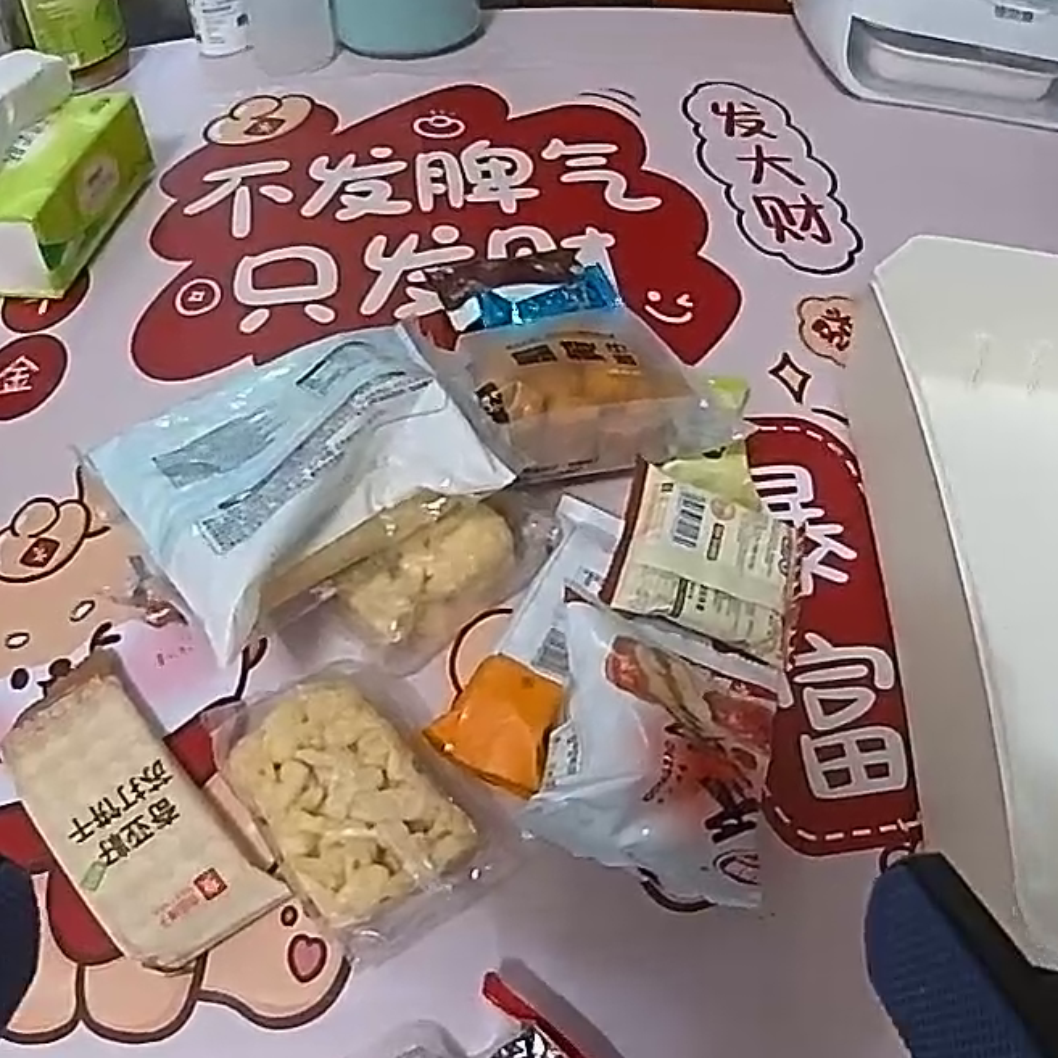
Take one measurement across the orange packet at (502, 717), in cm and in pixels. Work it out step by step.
Physical size ≈ 4.4 cm
Opposite edges: (474, 775), (528, 667)
Size in the image = √((528 - 474)² + (775 - 667)²) = 121 px
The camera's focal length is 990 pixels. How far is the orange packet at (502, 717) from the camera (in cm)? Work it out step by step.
Depth = focal length · physical size / size in the image = 990 · 4.4 / 121 = 36.0 cm
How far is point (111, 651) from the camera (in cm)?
39.7
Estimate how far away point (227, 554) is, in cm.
33.2
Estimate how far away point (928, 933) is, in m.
0.092
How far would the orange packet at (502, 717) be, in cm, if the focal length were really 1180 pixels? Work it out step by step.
Depth = focal length · physical size / size in the image = 1180 · 4.4 / 121 = 42.9 cm
